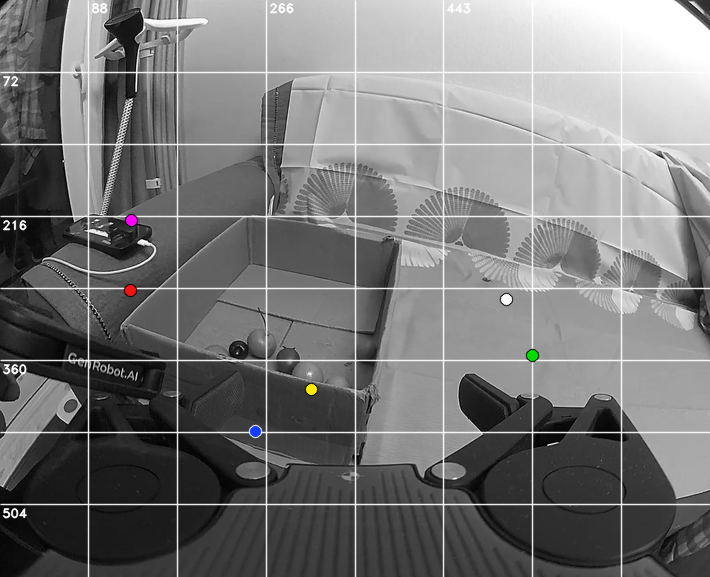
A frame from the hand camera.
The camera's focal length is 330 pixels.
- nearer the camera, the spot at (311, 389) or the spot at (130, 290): The spot at (311, 389)
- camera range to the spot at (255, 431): 33.0 cm
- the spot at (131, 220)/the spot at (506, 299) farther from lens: The spot at (506, 299)
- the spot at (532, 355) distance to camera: 51.7 cm
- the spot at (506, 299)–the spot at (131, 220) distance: 74.1 cm
